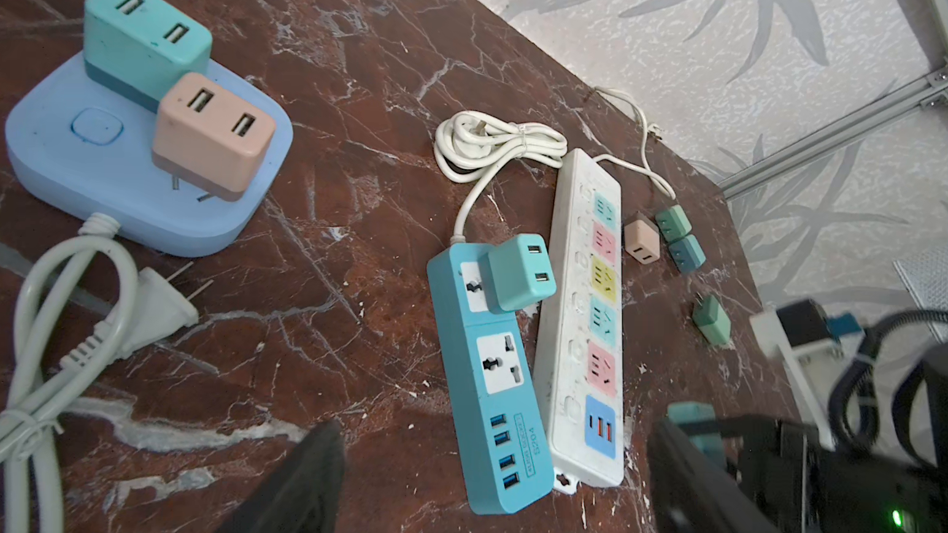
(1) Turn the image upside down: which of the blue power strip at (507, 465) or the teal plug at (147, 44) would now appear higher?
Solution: the blue power strip
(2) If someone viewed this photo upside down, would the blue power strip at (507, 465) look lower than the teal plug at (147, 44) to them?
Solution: no
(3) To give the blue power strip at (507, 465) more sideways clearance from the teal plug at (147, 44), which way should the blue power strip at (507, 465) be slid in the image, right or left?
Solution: right
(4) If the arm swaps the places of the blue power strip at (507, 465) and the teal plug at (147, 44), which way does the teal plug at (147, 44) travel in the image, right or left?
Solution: right
